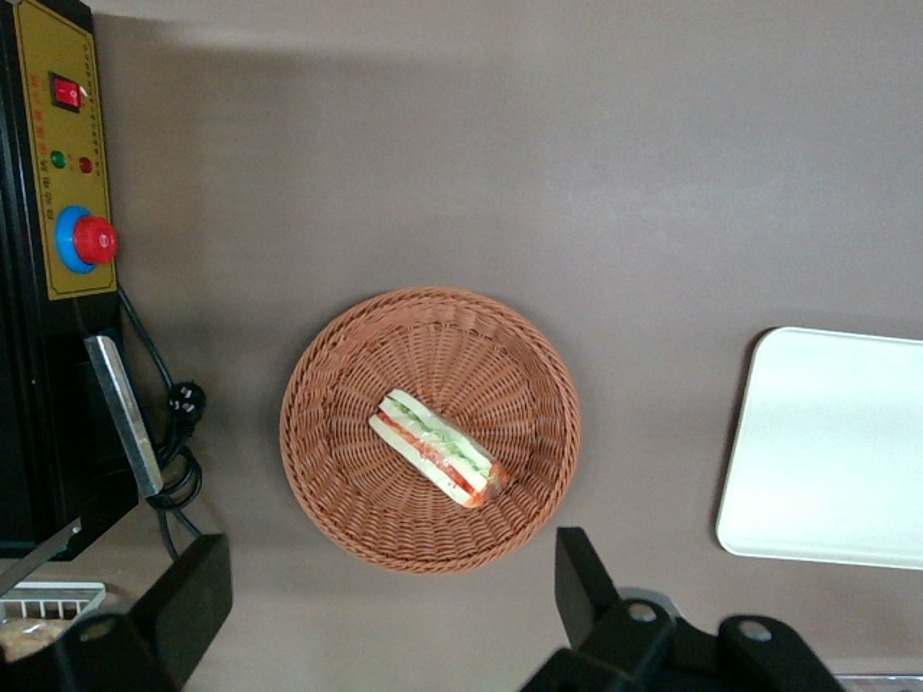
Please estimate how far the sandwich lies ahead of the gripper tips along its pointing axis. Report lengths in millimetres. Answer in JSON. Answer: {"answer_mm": 338}
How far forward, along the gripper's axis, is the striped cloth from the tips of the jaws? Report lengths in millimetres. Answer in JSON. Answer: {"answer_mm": null}
